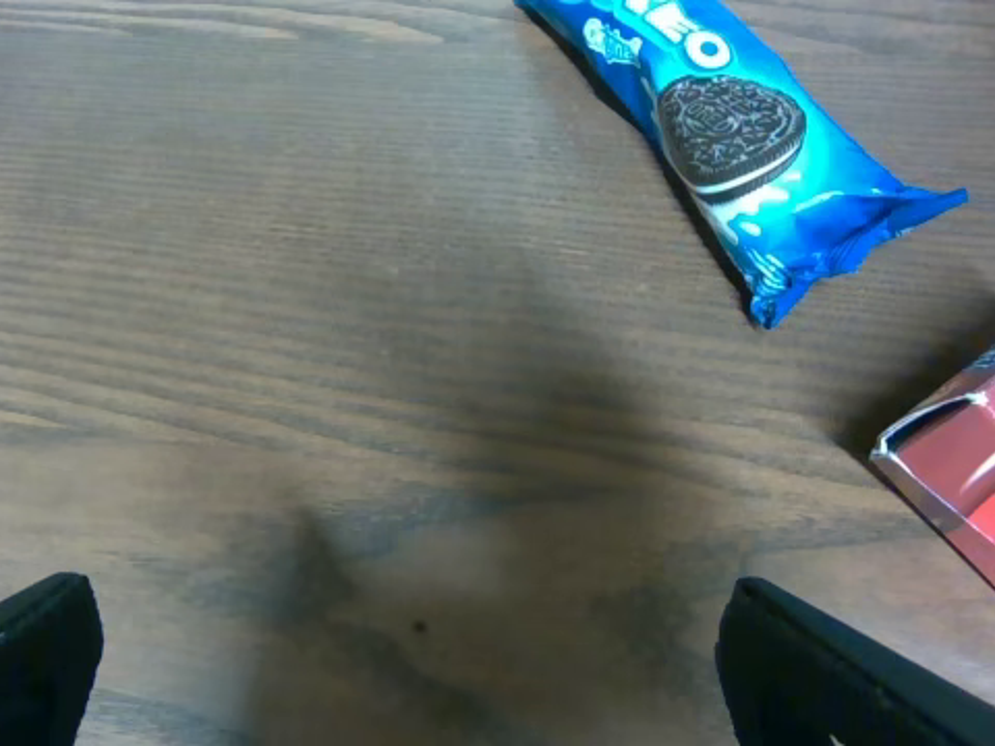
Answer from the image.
Alignment to the blue Oreo wrapper at [801, 204], two components please: lateral and vertical. No need to be exact. Answer: Right: 109 millimetres, up: 34 millimetres.
how far r the fingers from the red Meiji panda box at [967, 454]
No need to be exact. Answer: 135 millimetres.
Along the direction of approach, how far does the blue Oreo wrapper at [801, 204] lie ahead of the tips? No need to be exact. Answer: 113 millimetres.
